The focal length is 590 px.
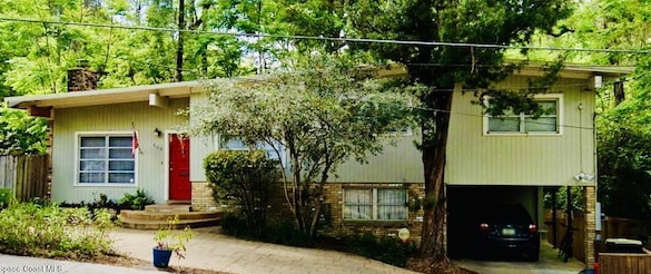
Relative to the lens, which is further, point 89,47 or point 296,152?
point 89,47

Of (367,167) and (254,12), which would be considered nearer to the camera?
(367,167)

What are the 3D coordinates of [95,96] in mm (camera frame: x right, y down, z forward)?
(-5864, -1034, 15122)

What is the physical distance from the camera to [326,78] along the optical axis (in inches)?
477

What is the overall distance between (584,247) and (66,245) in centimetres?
1166

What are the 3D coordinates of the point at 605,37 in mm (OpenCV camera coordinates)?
(8584, -3049, 18154)

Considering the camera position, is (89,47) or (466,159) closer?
(466,159)

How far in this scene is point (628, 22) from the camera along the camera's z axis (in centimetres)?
1745

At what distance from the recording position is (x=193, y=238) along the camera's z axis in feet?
40.5

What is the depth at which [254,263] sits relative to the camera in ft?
34.4

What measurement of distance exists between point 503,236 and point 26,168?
12.7 meters

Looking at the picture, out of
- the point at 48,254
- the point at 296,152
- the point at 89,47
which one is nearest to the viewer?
the point at 48,254

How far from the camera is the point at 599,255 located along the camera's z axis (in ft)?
39.1

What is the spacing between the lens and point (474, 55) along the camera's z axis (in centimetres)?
1155

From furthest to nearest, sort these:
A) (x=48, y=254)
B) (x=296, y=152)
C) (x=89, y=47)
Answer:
(x=89, y=47) → (x=296, y=152) → (x=48, y=254)

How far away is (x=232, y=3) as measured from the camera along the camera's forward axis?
924 inches

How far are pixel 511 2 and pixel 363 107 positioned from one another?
3.46 m

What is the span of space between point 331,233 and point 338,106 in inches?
175

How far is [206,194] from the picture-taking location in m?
14.8

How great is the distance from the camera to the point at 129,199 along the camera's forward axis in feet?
51.1

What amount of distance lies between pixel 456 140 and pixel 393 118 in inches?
115

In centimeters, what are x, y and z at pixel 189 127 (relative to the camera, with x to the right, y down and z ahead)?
(-284, -20, 1242)

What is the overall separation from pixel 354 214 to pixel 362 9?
5318 mm
